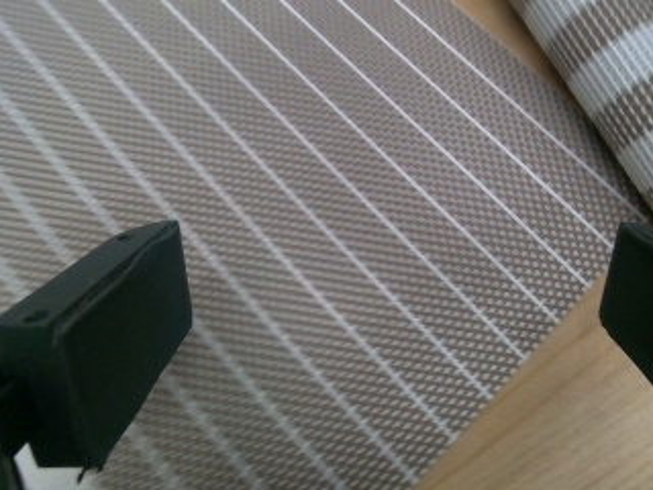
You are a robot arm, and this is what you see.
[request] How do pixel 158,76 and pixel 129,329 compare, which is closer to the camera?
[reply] Pixel 129,329 is nearer the lens.
